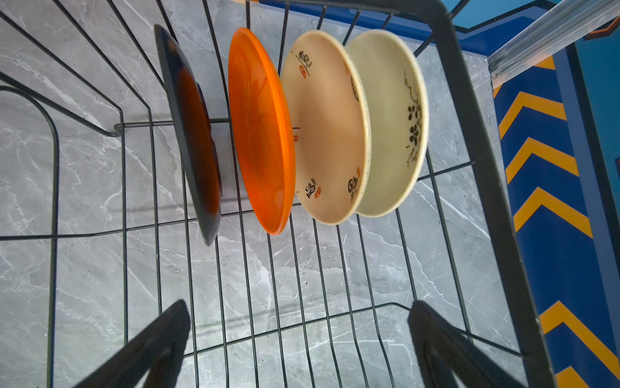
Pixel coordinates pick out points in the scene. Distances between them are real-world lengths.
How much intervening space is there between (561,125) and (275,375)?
0.526 m

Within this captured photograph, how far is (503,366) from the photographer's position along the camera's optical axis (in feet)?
0.955

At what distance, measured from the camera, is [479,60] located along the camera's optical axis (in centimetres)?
37.9

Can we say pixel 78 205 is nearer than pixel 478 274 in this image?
Yes

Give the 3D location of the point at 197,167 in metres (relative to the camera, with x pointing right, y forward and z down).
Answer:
(-0.056, 0.117, -0.010)

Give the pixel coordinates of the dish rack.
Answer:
[470,117]

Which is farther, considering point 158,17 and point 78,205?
point 158,17

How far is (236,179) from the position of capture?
0.254 metres

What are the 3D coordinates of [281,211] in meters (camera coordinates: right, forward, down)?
(-0.015, 0.153, 0.015)

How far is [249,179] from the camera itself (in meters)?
0.222

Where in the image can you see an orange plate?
[261,134]

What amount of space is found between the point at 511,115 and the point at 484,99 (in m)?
0.095

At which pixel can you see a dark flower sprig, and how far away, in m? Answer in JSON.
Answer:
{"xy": [414, 134], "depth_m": 0.150}

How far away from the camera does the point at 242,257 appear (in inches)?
9.56

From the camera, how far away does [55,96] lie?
0.756ft

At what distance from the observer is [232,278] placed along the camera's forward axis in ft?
0.778

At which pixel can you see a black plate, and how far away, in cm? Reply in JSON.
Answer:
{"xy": [193, 141], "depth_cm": 11.6}

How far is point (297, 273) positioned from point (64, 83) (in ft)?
1.053

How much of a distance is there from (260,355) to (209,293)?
82mm

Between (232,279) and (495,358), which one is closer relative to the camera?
(232,279)

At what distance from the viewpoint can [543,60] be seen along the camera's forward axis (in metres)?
0.365
